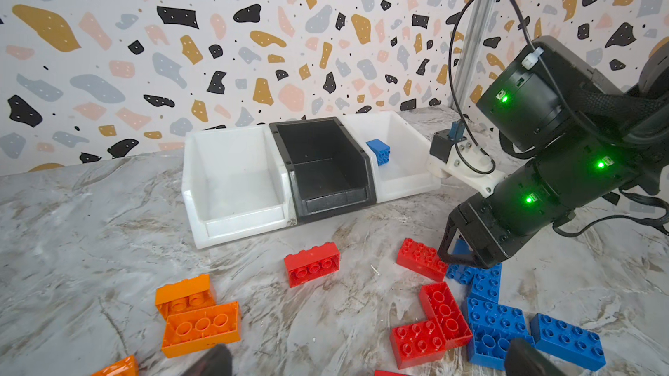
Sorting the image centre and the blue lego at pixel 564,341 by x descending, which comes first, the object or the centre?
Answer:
The object.
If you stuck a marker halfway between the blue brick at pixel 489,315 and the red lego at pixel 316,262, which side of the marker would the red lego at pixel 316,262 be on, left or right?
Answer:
Left.
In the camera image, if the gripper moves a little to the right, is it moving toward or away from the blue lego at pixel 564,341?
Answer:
Toward.
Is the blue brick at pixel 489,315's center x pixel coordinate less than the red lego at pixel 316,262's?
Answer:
No.
